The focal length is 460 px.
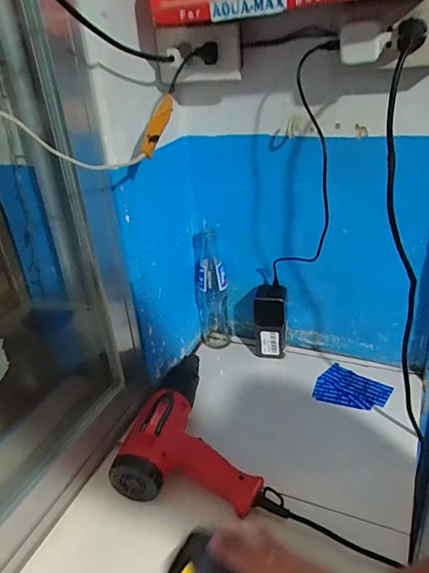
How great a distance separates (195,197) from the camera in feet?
2.549

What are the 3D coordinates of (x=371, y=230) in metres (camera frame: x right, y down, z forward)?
(0.237, -0.085, 0.696)

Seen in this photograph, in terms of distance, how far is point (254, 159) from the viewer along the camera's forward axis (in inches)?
28.16

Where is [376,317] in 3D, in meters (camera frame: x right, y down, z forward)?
(0.273, 0.052, 0.776)

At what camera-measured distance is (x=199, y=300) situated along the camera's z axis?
0.860 metres

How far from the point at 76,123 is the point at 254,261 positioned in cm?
38.6

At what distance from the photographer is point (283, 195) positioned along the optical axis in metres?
0.728

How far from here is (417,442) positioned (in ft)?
2.145

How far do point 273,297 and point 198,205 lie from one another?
0.662 ft

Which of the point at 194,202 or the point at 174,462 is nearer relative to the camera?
the point at 174,462

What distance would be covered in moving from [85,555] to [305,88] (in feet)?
2.157

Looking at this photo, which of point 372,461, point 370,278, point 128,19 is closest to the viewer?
point 128,19

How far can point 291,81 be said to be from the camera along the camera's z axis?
2.019 ft

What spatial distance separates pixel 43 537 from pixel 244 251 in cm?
51.5

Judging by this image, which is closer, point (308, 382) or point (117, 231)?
point (117, 231)

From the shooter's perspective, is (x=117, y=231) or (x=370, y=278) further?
(x=370, y=278)

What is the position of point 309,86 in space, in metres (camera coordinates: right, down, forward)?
(0.126, -0.266, 0.611)

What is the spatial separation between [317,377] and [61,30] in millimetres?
624

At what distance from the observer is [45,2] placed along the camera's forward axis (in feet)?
1.529

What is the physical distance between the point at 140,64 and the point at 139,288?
12.19 inches

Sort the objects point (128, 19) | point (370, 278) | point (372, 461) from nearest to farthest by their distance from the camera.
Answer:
point (128, 19)
point (372, 461)
point (370, 278)

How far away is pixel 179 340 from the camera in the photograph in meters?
0.822

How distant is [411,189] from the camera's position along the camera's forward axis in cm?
63.2
